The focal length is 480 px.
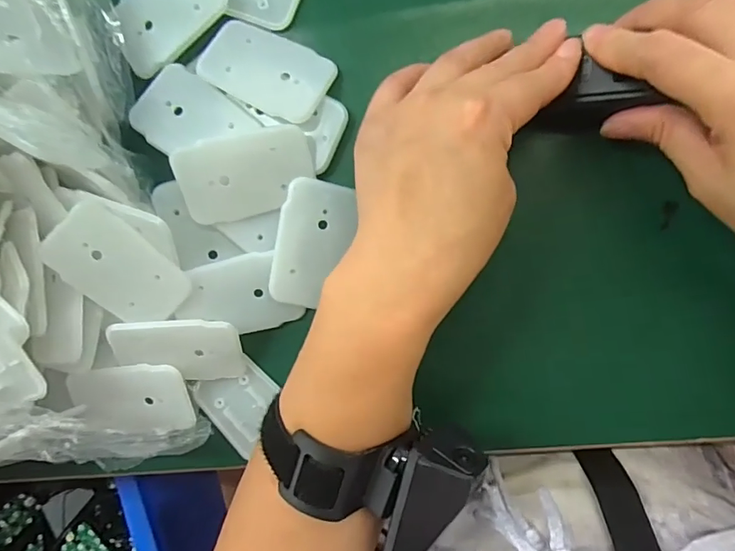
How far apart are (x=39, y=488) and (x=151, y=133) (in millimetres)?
443

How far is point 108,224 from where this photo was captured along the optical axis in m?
0.244

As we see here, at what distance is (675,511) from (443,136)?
10.05 inches

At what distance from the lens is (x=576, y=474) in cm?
28.9

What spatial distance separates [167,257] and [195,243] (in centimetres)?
2.3

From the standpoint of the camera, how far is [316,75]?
25.7cm

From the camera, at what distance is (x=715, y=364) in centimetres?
26.1

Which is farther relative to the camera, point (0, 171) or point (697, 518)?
point (697, 518)

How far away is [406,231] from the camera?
190mm

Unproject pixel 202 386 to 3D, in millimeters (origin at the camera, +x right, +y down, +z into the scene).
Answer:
(-97, 65, 288)

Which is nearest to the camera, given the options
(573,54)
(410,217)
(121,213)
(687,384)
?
(410,217)

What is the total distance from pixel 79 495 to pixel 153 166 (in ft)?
1.314

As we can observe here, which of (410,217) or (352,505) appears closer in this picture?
(410,217)

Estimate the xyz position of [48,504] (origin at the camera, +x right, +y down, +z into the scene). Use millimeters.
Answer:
(-320, 231, 500)

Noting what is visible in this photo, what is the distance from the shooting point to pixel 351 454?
8.14 inches

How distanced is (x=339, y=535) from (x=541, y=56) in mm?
241

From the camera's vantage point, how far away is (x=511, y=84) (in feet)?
0.624

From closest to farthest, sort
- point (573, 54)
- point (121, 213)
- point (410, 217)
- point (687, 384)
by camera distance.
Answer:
point (410, 217) < point (573, 54) < point (121, 213) < point (687, 384)

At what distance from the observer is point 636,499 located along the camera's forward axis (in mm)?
268

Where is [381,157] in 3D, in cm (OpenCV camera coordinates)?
(0.6, -5.0, 20.3)

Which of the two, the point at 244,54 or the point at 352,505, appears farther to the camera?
the point at 244,54

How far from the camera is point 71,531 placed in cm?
48.7

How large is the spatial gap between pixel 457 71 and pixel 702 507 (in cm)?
28.4
